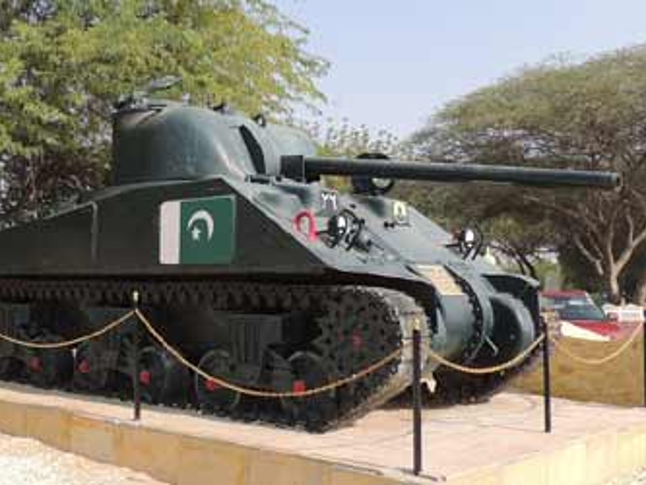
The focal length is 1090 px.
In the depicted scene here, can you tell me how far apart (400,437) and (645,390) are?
11.8 feet

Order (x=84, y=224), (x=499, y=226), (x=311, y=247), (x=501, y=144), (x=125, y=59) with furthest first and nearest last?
1. (x=499, y=226)
2. (x=501, y=144)
3. (x=125, y=59)
4. (x=84, y=224)
5. (x=311, y=247)

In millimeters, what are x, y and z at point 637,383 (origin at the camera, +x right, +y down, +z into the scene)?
(3323, 1493, 11855)

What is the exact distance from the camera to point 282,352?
357 inches

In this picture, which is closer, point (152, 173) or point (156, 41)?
point (152, 173)

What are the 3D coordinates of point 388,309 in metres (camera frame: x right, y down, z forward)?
(0.48, 0.49, 7.96)

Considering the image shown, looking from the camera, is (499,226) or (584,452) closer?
(584,452)

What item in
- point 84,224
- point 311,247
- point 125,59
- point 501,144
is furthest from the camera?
point 501,144

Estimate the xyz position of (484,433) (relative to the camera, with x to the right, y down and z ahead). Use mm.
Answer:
(1237, 1474, 8523)

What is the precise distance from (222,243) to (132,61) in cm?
424

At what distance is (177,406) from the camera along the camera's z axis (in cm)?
969

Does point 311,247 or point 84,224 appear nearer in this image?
point 311,247

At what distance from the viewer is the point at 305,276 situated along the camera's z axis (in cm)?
867

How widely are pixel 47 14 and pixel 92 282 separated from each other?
178 inches

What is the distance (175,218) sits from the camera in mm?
9273

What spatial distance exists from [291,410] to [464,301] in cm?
172

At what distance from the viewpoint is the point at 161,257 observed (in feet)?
30.7

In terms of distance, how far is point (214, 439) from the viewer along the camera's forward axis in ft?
26.0

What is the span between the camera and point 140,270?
31.3 feet

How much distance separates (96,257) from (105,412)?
5.04ft

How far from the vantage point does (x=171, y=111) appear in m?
10.5

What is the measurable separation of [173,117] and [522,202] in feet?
95.6

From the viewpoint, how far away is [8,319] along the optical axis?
11.5 metres
